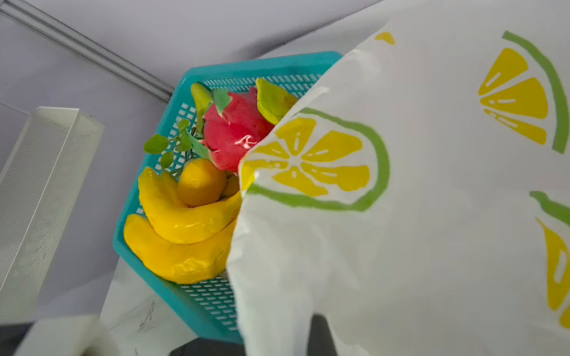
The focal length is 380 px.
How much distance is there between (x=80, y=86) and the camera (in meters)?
0.767

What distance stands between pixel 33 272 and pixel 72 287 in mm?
174

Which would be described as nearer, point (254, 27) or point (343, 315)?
point (343, 315)

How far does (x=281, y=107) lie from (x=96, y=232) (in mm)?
587

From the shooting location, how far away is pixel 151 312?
2.037 feet

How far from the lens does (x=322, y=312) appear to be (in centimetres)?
11.6

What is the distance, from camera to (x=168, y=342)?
0.565 metres

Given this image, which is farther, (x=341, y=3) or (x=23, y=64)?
(x=23, y=64)

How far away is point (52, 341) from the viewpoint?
0.126 metres

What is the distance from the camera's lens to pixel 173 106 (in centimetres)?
56.5

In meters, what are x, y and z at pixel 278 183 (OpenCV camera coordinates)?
(-0.002, 0.001, 0.134)

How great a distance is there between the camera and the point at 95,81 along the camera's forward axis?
2.582 ft

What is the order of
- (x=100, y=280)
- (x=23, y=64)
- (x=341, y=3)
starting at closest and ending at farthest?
(x=341, y=3), (x=23, y=64), (x=100, y=280)

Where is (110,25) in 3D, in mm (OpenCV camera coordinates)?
(-333, -276, 699)

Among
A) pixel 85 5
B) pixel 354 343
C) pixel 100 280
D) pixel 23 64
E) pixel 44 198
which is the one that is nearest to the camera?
pixel 354 343

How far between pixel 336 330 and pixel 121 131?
804 mm

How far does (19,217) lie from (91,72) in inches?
11.71

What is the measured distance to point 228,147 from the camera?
0.403 m

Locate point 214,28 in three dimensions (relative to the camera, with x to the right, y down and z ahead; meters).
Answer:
(-0.123, -0.249, 0.639)

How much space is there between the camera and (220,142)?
408 millimetres

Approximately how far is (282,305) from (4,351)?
89 mm

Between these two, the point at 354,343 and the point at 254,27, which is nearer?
the point at 354,343

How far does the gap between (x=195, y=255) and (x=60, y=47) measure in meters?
0.594
